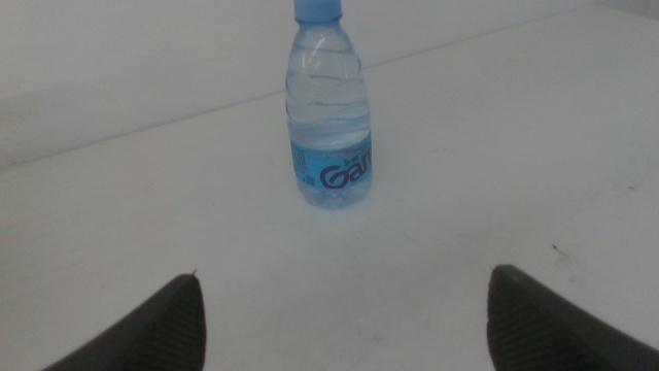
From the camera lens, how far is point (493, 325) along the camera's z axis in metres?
0.115

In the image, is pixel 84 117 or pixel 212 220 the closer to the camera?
pixel 212 220

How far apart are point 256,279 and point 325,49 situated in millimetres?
162

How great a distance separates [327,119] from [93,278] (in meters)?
0.204

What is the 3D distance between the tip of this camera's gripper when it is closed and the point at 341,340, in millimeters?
173

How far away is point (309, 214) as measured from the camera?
37.5cm

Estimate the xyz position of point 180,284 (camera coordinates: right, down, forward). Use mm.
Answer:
(-35, 22, 106)

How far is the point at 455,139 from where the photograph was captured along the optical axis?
444mm

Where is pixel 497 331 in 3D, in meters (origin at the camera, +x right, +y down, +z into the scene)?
(0.039, 0.035, 0.113)

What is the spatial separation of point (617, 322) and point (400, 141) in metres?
0.237

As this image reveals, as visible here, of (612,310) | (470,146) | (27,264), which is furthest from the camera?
(470,146)

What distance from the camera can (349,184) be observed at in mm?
368

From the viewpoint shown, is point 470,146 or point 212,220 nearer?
point 212,220

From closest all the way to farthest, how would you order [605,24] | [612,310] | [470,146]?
1. [612,310]
2. [470,146]
3. [605,24]

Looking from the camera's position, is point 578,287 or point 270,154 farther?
point 270,154

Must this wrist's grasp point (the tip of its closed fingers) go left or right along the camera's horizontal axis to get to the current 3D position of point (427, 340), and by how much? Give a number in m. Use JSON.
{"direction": "right", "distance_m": 0.051}

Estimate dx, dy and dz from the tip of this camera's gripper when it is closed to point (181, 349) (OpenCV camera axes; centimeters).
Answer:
(-3.7, 0.7, -1.7)

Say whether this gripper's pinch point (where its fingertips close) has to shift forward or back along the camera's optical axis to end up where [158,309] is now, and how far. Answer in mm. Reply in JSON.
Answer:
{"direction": "back", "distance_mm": 24}

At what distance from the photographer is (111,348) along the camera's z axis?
0.081 m

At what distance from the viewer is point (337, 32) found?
1.008ft

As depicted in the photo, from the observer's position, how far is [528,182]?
384 mm

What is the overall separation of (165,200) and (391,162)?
20.2cm

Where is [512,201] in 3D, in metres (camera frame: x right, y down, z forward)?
(0.140, 0.011, 0.367)

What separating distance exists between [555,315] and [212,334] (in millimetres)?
242

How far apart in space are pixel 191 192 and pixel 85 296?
4.78 inches

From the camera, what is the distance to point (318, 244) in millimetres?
347

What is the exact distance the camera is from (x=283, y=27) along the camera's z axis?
52.9 cm
